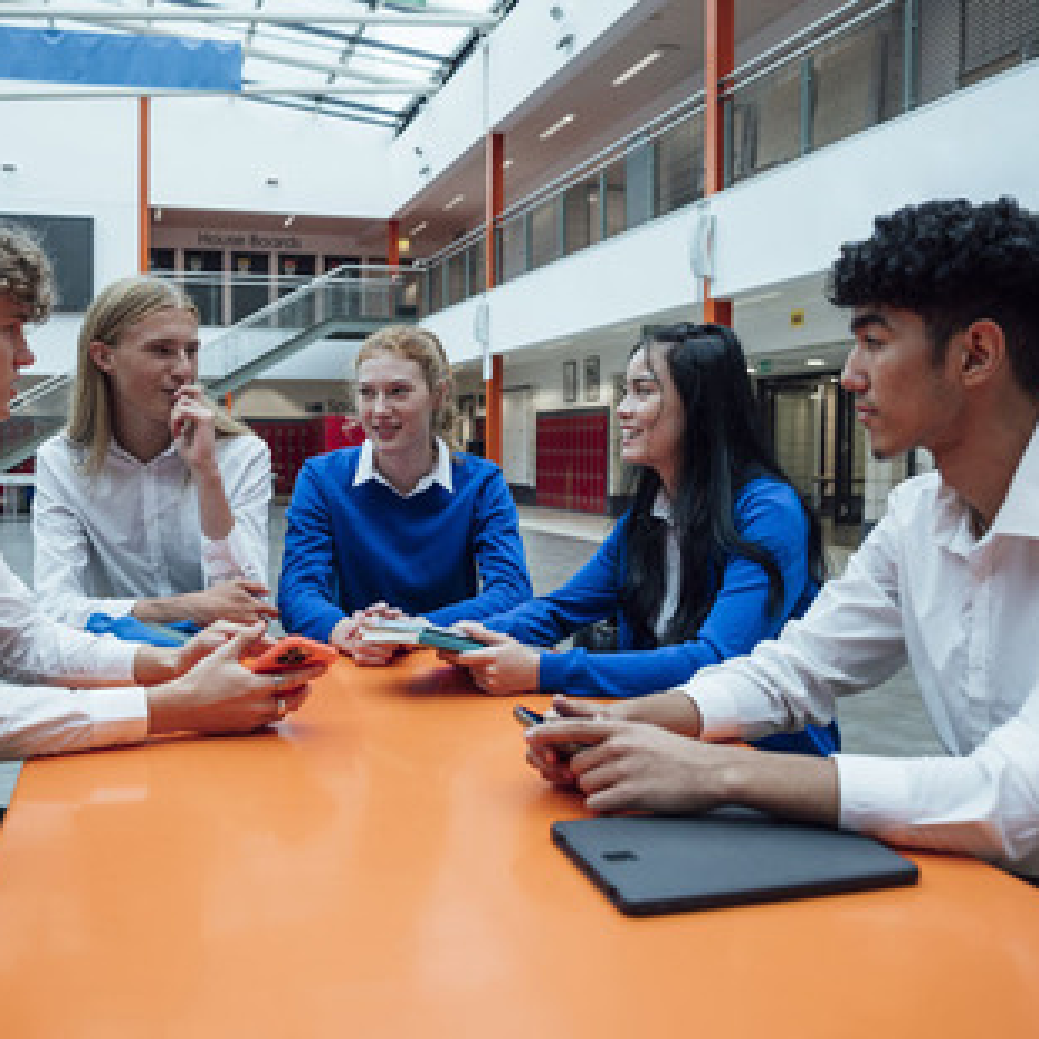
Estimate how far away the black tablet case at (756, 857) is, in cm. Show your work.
Opposite edges: (579, 869), (895, 850)
Actual size: about 30.2 cm
Size in the image = sqrt((895 - 579)^2 + (869 - 850)^2) = 317 px
Focal length: about 1000 px
Distance = focal length * actual size / size in the image = 1000 * 30.2 / 317 = 95.3 cm
